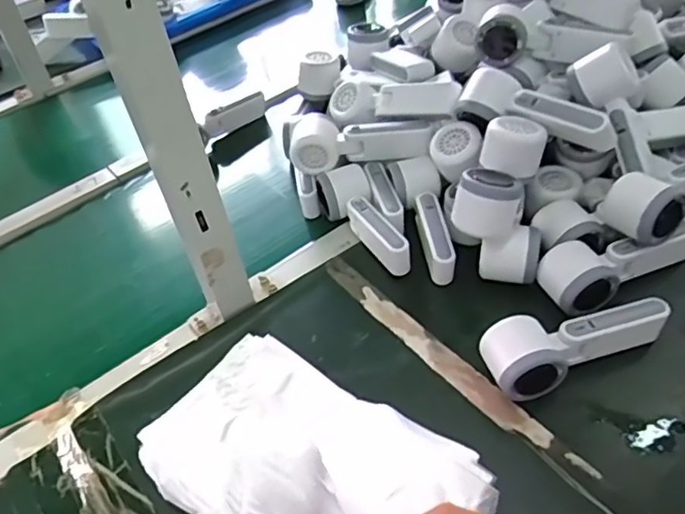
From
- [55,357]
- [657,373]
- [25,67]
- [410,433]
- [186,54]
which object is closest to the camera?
[410,433]

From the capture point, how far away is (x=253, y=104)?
35.04 inches

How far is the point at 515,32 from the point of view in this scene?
2.227 feet

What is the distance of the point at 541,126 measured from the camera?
1.979 feet

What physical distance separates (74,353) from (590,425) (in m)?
0.511

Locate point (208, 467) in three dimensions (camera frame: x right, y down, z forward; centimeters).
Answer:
(-10.4, 16.3, 45.5)

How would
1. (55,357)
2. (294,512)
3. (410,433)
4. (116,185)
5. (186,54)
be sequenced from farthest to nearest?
(186,54) > (116,185) > (55,357) > (410,433) > (294,512)

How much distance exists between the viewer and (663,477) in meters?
0.482

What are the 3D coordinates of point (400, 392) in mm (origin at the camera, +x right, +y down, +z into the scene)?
(53, 126, 555)

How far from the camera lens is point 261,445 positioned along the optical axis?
1.520ft

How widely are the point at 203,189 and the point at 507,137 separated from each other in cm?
30.1

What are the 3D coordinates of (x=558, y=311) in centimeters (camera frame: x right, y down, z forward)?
(21.1, 5.4, 59.4)

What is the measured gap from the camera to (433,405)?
545 millimetres

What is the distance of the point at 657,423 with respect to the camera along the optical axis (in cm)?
51.3

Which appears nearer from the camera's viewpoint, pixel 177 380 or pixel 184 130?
pixel 184 130

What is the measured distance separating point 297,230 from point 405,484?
379 mm

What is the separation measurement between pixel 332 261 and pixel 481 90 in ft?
0.801

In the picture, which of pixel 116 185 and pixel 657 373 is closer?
pixel 657 373

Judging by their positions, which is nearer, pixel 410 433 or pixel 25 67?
pixel 410 433

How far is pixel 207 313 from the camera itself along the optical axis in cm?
62.6

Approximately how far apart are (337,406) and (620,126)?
1.348ft

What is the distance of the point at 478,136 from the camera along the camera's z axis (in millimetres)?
649

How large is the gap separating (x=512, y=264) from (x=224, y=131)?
1.547 feet
